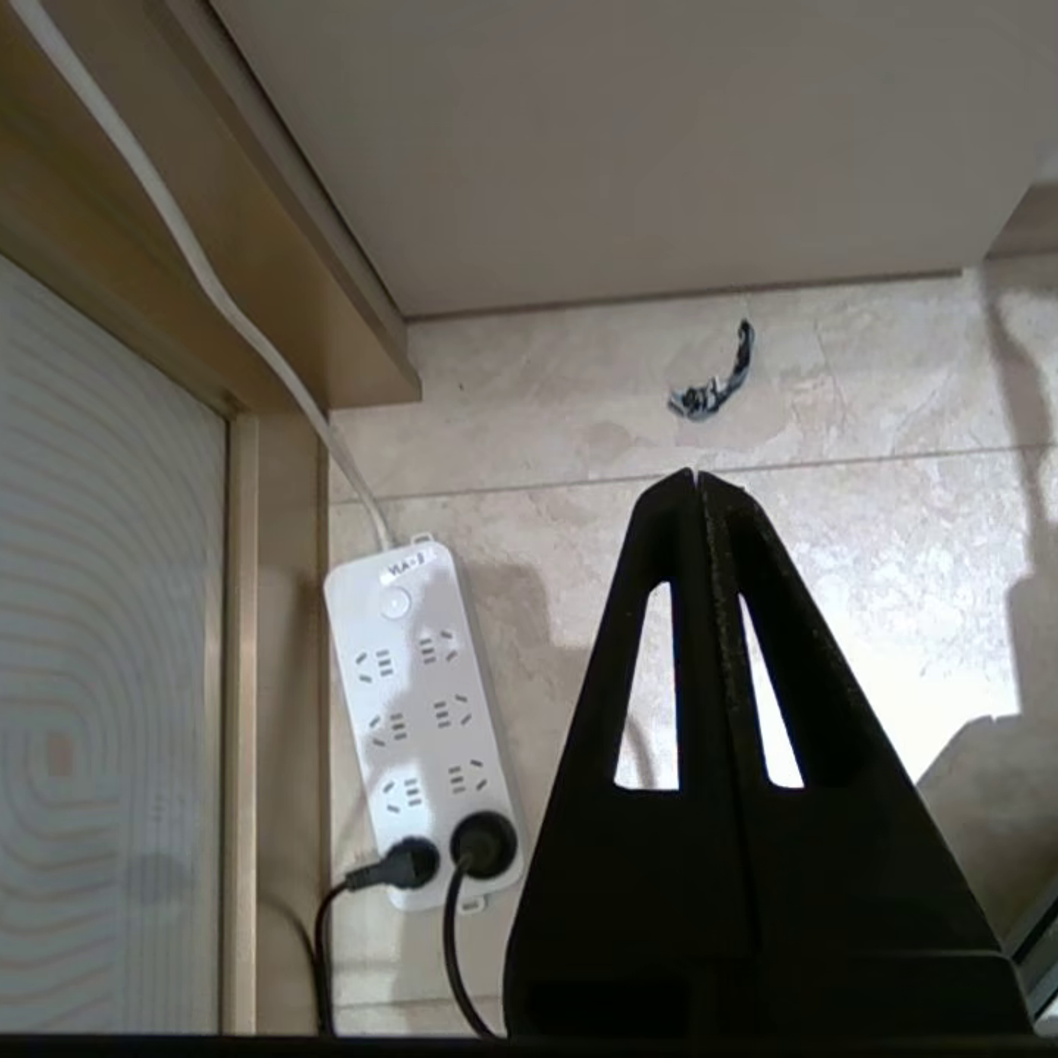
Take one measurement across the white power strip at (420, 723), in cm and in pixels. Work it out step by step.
True span ≈ 8.2 cm
Edges: (355, 741), (489, 706)
Span in the image = √((489 - 355)² + (741 - 706)²) = 138 px
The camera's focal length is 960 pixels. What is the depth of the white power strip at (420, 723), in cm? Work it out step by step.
Depth = focal length · true span / span in the image = 960 · 8.2 / 138 = 57.0 cm
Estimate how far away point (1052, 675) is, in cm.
60.0
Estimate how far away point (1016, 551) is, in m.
0.61
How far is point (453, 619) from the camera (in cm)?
58.8
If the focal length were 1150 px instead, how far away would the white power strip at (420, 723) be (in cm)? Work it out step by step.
Depth = focal length · true span / span in the image = 1150 · 8.2 / 138 = 68.3 cm
